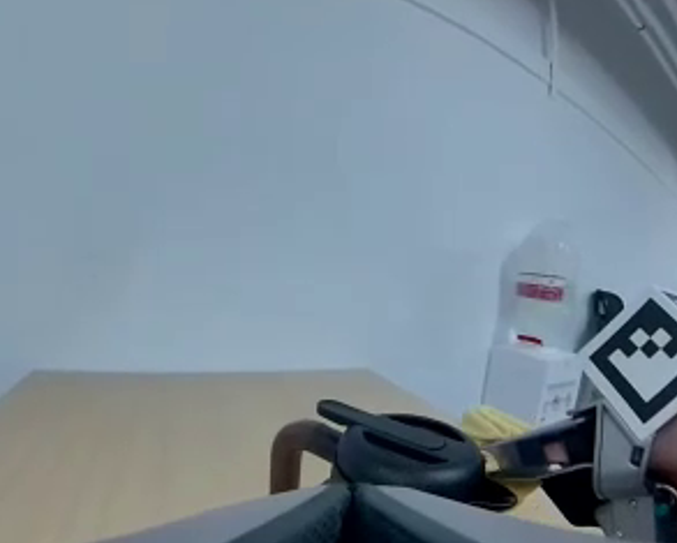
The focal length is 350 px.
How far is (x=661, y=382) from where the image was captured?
144mm

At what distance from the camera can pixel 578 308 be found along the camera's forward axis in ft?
5.796

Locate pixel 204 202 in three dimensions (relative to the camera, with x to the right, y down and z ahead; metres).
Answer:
(-0.385, -0.205, 0.987)

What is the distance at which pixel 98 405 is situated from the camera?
2.132 ft

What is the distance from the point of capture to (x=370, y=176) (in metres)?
1.205

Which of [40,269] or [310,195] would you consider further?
[310,195]

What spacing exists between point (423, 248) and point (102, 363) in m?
1.125

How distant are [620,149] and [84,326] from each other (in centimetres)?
307.0

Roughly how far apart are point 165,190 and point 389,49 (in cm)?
95.8

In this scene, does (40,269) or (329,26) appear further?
(329,26)

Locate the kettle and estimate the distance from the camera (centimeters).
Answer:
[405, 449], 19.5 centimeters

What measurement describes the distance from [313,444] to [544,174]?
1.834 metres

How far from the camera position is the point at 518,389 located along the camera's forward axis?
4.188ft

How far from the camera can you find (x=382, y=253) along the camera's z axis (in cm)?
122.4

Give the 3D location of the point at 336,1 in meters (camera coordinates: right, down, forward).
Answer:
(-0.017, -1.000, 1.154)

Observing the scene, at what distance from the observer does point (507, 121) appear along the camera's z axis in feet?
4.912

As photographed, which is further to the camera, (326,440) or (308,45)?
(308,45)

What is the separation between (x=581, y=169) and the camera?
5.799 feet
